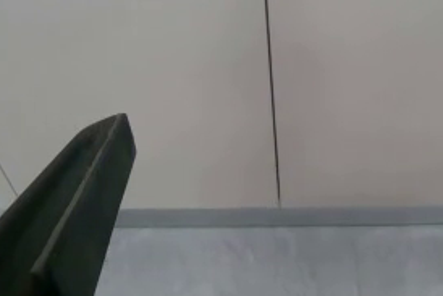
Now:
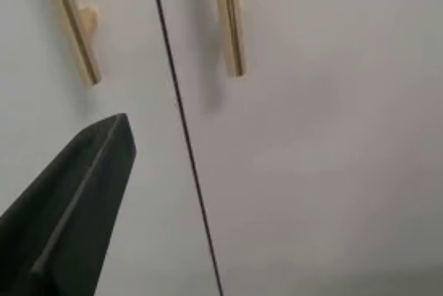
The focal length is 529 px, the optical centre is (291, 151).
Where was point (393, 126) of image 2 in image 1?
out of view
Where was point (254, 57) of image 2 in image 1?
out of view
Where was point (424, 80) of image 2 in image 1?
out of view
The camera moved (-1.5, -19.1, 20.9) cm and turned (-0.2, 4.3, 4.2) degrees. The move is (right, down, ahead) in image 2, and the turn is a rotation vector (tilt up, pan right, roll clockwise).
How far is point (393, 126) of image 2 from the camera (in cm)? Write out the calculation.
In image 1: out of view, so can't triangulate
Estimated depth ~ 35.8 cm
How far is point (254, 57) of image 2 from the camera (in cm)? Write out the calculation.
In image 1: out of view, so can't triangulate
Estimated depth ~ 30.3 cm
